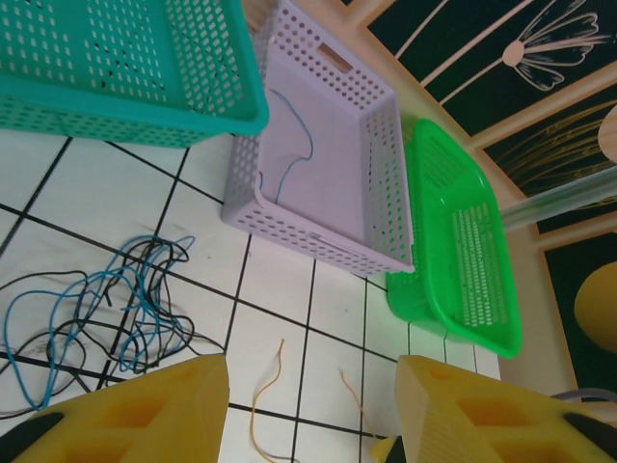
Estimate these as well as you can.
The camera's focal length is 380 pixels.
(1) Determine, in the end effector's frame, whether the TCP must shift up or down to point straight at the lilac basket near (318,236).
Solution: down
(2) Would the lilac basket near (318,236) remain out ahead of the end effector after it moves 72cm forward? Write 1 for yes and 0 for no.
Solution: 0
